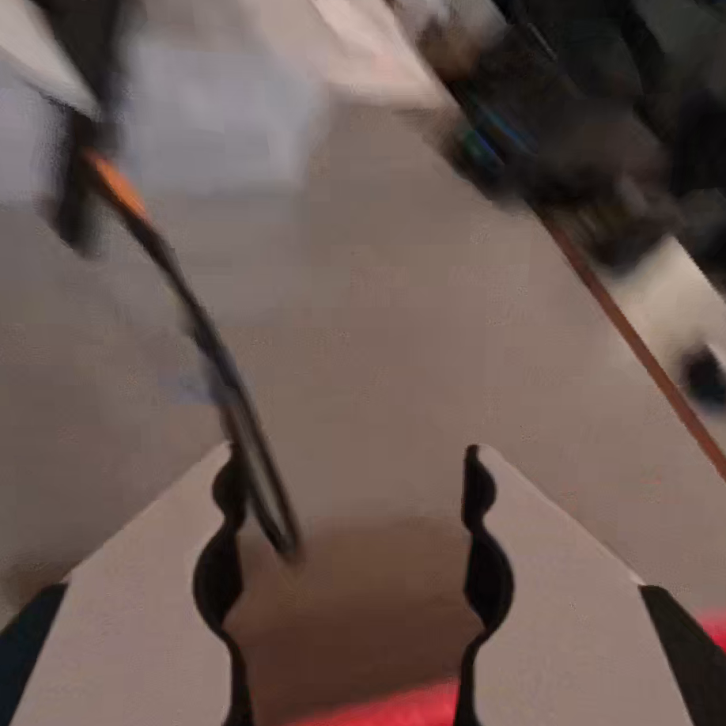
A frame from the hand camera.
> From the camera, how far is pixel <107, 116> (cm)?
around 21.5 cm
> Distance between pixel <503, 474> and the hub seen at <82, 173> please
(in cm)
around 17.6 cm
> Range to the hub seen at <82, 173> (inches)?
around 8.8 in
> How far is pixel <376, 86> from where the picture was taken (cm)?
around 67.8 cm
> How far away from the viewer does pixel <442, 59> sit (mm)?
around 794 mm
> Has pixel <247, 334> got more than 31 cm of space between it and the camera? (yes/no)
yes
